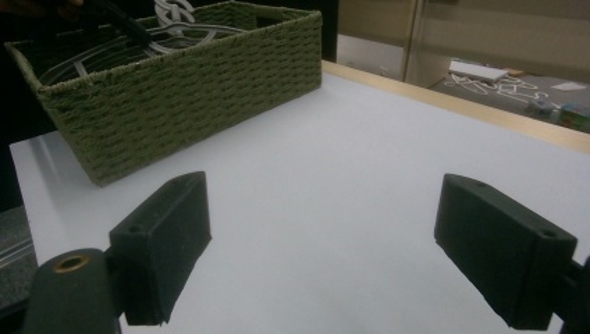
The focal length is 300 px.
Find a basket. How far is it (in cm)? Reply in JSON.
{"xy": [134, 112], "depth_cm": 33.7}
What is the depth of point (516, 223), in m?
0.070
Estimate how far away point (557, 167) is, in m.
0.325
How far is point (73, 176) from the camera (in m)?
0.367
